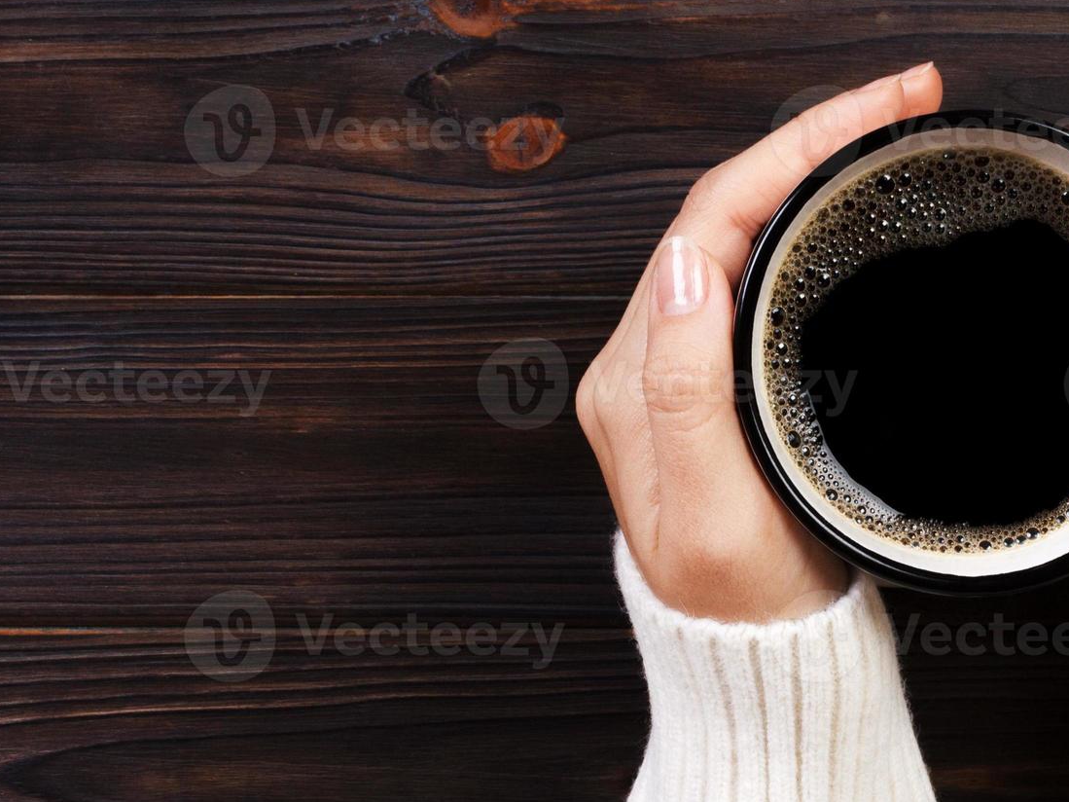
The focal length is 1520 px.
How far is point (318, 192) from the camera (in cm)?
39.0
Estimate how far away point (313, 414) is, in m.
0.396
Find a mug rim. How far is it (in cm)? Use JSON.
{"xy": [785, 477], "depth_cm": 28.7}
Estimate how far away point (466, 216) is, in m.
0.389
